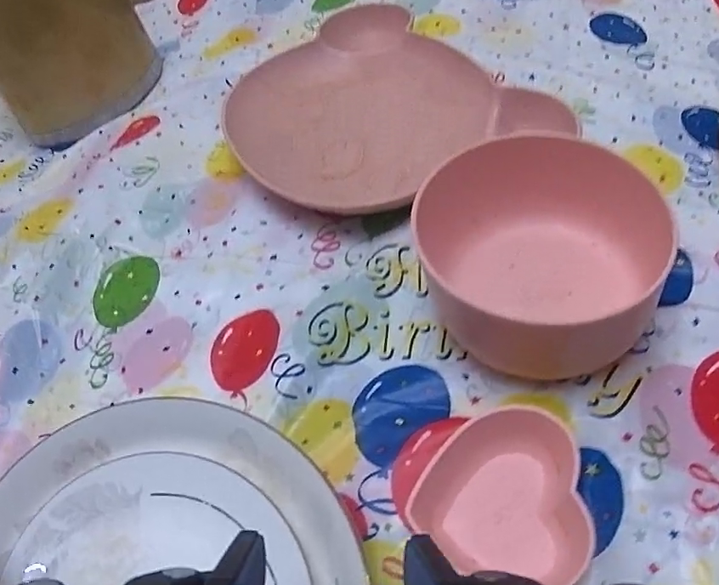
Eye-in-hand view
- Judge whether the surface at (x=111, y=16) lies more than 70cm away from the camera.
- no
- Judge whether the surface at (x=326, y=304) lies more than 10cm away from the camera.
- yes
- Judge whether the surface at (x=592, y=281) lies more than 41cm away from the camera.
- no
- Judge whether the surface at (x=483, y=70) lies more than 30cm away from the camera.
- yes
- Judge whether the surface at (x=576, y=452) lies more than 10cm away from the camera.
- yes
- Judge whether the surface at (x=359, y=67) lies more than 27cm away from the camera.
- yes
